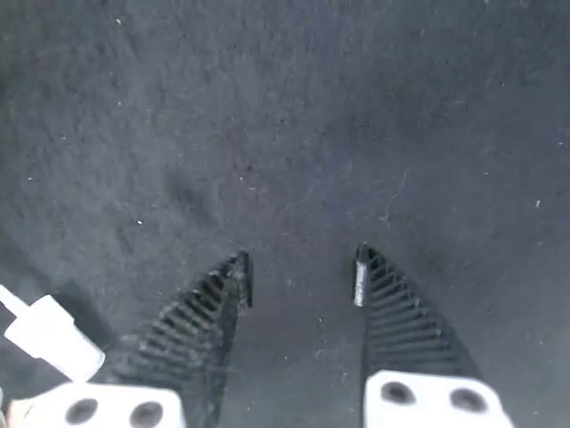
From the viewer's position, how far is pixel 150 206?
0.593 ft

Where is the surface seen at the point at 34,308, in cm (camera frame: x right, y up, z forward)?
(-11.4, -4.5, 18.9)

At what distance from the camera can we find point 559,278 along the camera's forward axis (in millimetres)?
200

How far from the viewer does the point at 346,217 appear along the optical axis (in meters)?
0.185

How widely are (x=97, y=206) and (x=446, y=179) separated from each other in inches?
6.13

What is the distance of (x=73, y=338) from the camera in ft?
0.629

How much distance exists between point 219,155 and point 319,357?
0.117m

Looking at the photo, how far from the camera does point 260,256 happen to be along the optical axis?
7.51 inches

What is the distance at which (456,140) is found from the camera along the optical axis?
0.176 metres

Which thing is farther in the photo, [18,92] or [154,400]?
[18,92]

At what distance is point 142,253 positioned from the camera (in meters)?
0.189

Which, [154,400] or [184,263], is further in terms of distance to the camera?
[184,263]

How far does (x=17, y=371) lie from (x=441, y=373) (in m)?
0.214

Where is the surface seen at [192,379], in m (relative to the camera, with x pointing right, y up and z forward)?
(-0.018, -0.035, 0.085)

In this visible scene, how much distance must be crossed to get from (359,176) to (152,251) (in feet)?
0.330

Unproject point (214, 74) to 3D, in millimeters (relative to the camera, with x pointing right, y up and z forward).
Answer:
(-26, 55, 163)

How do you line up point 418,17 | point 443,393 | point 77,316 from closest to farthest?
point 443,393 → point 418,17 → point 77,316

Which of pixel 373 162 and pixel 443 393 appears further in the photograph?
pixel 373 162

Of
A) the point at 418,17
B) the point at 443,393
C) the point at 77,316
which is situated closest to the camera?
the point at 443,393

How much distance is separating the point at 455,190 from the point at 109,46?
0.517 feet

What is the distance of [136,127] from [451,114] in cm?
13.3

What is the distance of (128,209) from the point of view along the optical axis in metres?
0.181

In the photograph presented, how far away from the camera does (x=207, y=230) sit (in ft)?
0.609
